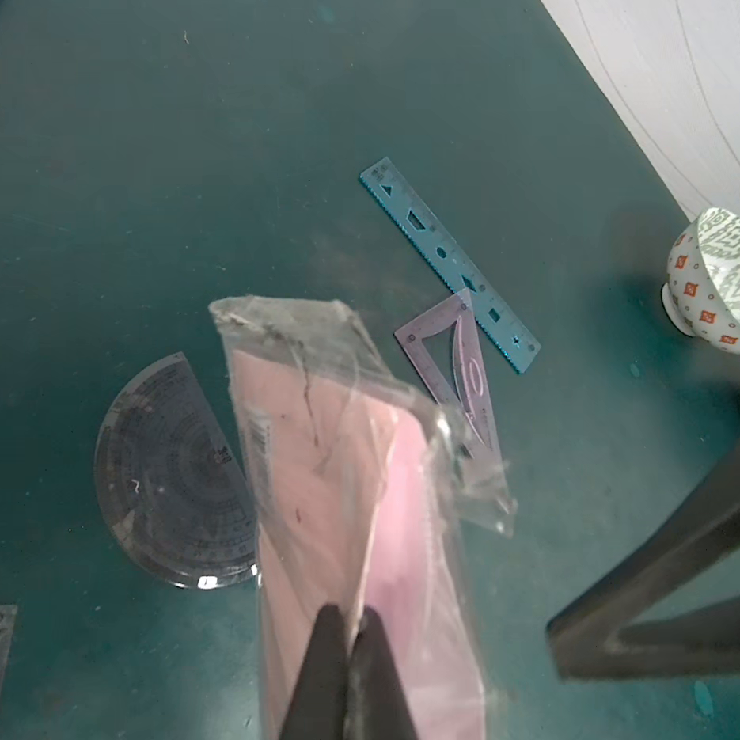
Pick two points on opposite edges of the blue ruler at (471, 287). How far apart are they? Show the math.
Actual size ~ 15.7 cm
Opposite edges: (372, 166), (531, 361)
Size in pixels = sqrt((531 - 372)**2 + (361 - 166)**2) = 252 px
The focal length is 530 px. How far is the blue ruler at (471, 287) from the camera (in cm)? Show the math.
Depth = focal length * actual size / size in pixels = 530 * 15.7 / 252 = 33.0 cm
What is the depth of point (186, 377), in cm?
24.2
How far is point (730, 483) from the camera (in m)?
0.13
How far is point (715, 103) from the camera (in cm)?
51.3
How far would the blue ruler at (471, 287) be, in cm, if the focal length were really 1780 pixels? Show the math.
Depth = focal length * actual size / size in pixels = 1780 * 15.7 / 252 = 110.9 cm
